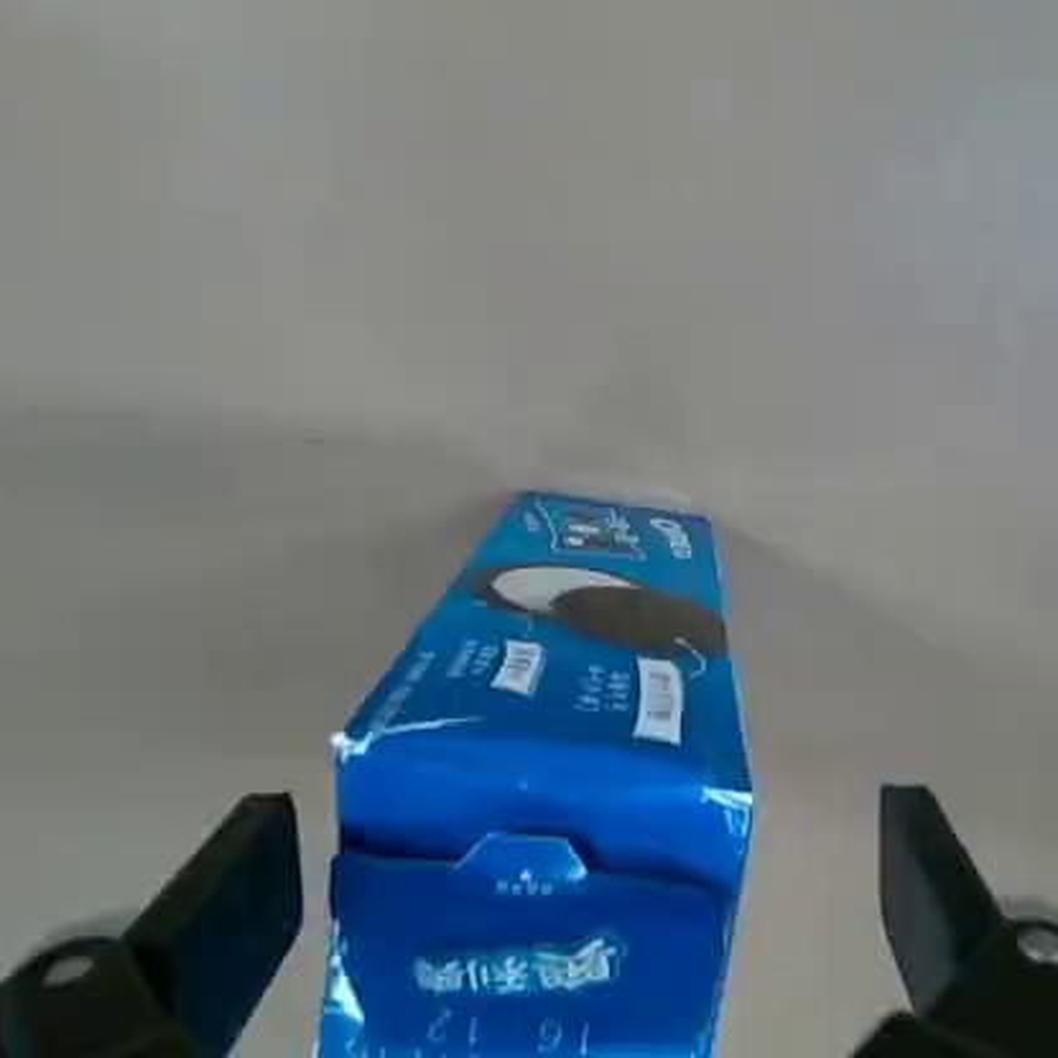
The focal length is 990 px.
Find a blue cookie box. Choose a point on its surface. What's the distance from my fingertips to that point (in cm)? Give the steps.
Where the fingertips would meet: at (599, 796), depth ≈ 15.6 cm
Blue cookie box: at (559, 727), depth ≈ 14.8 cm
Forward = object depth - fingertip depth = 14.8 - 15.6 = -0.8 cm
Right of the fingertips ≈ -0.6 cm
Down from the fingertips ≈ -1.3 cm
Distance = √(forward² + right² + down²) = √((-0.8)² + (-0.6)² + (-1.3)²) = 1.6 cm
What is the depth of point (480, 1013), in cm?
14.1
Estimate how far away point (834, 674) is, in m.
0.32
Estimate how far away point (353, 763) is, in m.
0.14
